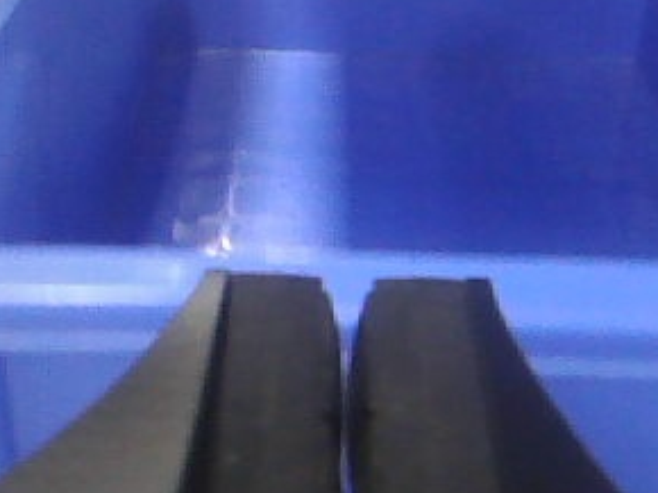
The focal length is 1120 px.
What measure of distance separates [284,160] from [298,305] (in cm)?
48.0

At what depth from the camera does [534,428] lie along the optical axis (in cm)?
9.5

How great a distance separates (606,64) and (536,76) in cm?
5.0

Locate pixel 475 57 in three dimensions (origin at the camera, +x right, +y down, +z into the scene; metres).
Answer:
(0.092, -0.118, 0.699)

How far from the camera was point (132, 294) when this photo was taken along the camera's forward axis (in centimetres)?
25.2

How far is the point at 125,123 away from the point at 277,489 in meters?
0.47

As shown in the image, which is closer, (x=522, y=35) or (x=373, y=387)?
(x=373, y=387)

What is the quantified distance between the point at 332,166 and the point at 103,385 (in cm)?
33.8

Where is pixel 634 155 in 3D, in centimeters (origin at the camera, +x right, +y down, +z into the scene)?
(16.6, -5.0, 61.5)

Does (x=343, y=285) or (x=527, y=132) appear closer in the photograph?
(x=343, y=285)

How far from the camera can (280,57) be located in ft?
2.26

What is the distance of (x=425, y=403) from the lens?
0.10 meters

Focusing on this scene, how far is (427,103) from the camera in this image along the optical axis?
0.65 meters

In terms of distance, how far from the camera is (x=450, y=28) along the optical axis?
0.69m

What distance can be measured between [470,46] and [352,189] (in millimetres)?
171

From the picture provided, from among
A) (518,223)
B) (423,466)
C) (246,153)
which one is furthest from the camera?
(246,153)

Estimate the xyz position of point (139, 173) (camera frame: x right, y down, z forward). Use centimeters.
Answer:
(-9.6, -3.7, 56.7)

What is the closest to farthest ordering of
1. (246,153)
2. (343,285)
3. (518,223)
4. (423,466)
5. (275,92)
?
(423,466) → (343,285) → (518,223) → (246,153) → (275,92)

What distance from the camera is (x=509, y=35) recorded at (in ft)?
2.27

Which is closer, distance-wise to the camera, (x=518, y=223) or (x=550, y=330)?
(x=550, y=330)

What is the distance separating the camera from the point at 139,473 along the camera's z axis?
0.267 ft

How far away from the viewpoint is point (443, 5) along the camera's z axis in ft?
2.24

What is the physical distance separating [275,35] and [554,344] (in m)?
0.47
